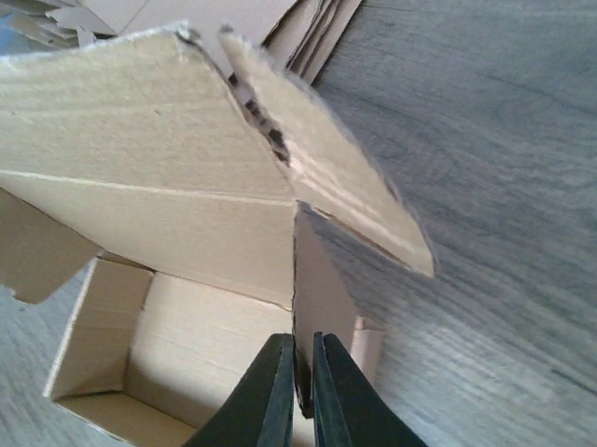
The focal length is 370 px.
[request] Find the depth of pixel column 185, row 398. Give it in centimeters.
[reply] 23.6 centimeters
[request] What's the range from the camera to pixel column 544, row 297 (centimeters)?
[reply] 18.2 centimeters
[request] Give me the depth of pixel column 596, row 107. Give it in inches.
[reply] 7.8 inches
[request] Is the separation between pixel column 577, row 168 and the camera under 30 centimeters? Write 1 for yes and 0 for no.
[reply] 1
